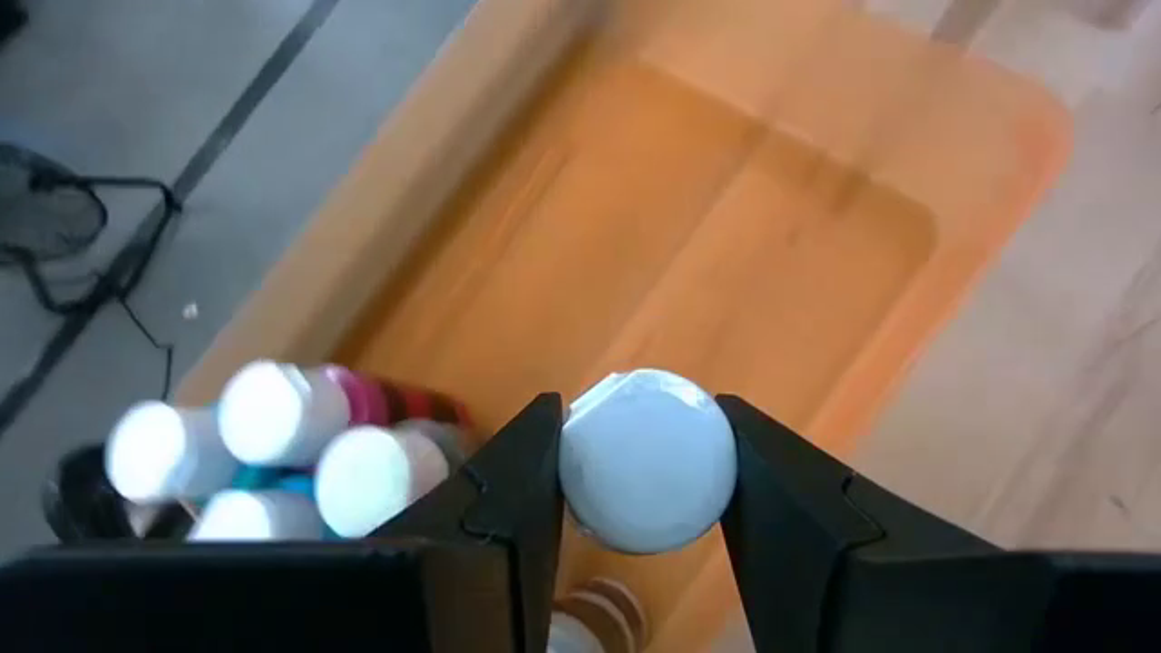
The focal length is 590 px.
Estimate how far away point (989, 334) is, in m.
0.20
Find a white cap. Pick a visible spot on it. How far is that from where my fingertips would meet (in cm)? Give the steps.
Where the fingertips would meet: at (639, 435), depth ≈ 11.0 cm
White cap: at (646, 441), depth ≈ 8.7 cm
Forward = object depth - fingertip depth = 8.7 - 11.0 = -2.3 cm
Right of the fingertips ≈ -0.1 cm
Down from the fingertips ≈ -0.3 cm
Distance = sqrt(forward^2 + right^2 + down^2) = sqrt((-2.3)^2 + (-0.1)^2 + (-0.3)^2) = 2.3 cm
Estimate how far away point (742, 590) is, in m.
0.09
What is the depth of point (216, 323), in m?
1.38
